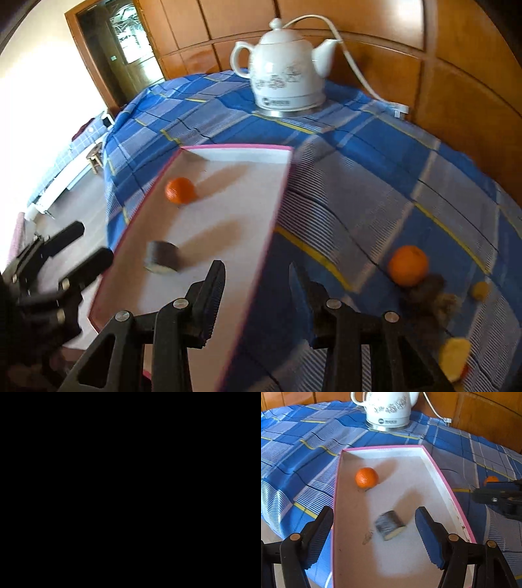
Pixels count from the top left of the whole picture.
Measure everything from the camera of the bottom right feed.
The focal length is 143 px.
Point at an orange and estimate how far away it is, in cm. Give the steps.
Pixel: (367, 477)
Edge pixels: (355, 482), (377, 474)
Apparent span = sqrt((377 - 355)^2 + (482 - 474)^2) = 23 px
Physical span ≈ 4.0 cm
Distance from the camera = focal length * physical span / apparent span = 143 * 4.0 / 23 = 24.9 cm
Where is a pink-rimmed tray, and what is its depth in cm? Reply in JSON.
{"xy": [440, 475], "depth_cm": 24.5}
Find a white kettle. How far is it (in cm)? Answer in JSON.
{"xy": [387, 406], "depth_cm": 38.6}
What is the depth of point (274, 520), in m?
0.210
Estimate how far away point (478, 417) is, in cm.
43.5
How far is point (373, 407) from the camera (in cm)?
40.6
